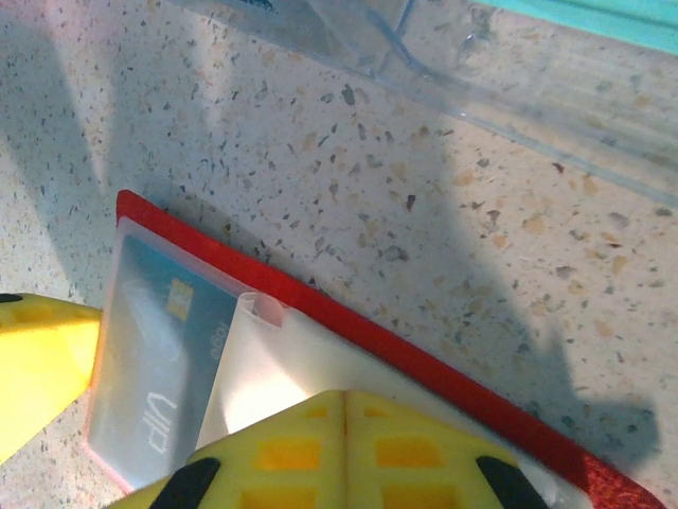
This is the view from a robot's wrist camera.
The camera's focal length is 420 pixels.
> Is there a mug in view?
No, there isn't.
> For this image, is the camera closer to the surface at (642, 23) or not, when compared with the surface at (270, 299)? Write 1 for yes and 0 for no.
1
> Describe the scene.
A red-edged holder with clear pockets lies on a pale speckled surface, with a blue card in one pocket and something whitish beside it. Clear plastic with a teal edge sits at the top of the view. Yellow gripper parts reach in from the bottom and left, and shadows fall across the surface.
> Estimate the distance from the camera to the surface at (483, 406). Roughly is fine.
0.08m.
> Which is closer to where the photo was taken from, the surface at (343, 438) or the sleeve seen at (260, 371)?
The surface at (343, 438).
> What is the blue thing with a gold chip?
It's a plastic card, like a bank or membership card.
